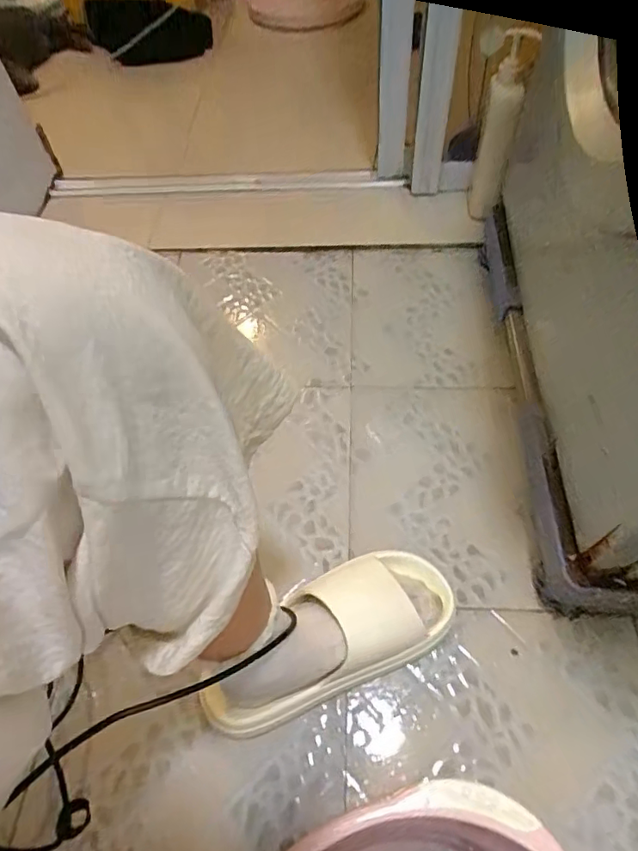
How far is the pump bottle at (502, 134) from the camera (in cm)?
79.3
